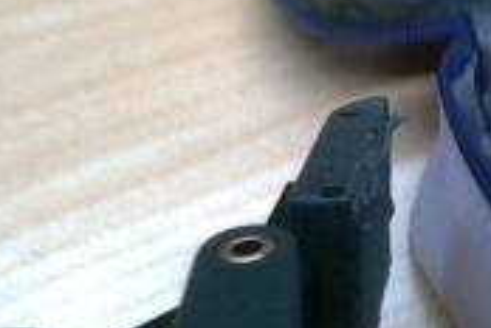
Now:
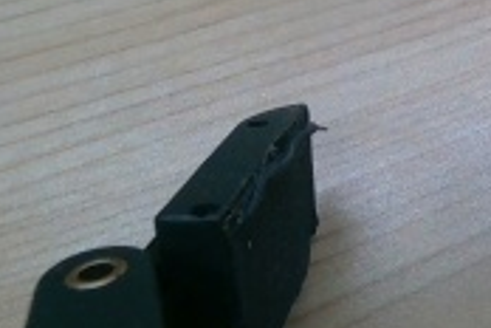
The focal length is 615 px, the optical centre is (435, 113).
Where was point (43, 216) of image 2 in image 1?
out of view
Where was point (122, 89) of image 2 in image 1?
out of view
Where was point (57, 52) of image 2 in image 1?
out of view
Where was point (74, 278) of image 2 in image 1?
on the gripper
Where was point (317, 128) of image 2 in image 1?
on the gripper
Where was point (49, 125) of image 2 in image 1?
out of view
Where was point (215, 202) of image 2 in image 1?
on the gripper
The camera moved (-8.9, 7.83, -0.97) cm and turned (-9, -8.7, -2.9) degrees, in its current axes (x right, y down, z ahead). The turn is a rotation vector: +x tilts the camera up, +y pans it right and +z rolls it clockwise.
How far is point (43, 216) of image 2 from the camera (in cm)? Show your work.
In image 1: out of view, so can't triangulate
Depth by eye ~ 10.9 cm
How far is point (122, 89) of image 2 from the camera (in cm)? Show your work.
In image 1: out of view, so can't triangulate
Depth by eye ~ 12.2 cm
